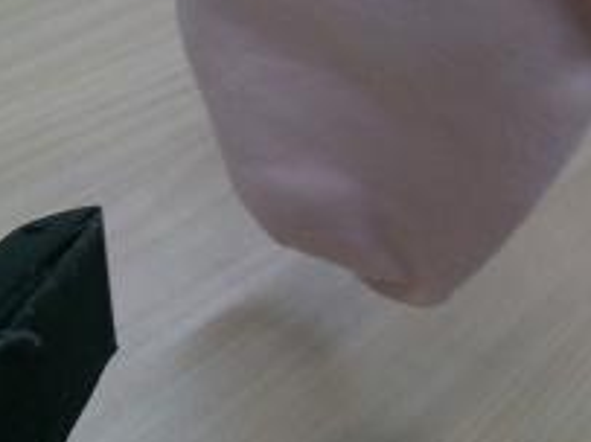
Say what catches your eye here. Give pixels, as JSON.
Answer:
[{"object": "held sock", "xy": [394, 106]}]

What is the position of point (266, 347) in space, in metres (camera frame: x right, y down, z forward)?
(-0.008, 0.034, 0.172)

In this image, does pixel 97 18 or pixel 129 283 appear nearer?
pixel 129 283

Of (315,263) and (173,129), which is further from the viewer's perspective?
(173,129)

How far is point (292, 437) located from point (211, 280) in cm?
5.0

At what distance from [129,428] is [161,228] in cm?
6.1

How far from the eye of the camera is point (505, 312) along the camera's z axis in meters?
0.188

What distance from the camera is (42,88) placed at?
22.3 cm

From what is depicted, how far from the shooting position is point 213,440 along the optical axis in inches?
6.13

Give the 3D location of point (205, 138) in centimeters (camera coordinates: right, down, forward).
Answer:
(-3.1, -2.8, 21.8)

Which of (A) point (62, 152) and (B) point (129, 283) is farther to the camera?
(A) point (62, 152)

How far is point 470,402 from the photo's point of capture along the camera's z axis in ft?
0.554

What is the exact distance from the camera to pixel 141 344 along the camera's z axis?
0.169 m

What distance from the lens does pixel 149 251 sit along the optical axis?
0.187 metres

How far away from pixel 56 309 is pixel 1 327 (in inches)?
0.41

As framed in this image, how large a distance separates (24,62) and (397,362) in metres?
0.168

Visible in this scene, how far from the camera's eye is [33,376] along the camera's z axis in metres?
0.076

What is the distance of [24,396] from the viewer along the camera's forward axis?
0.245 ft
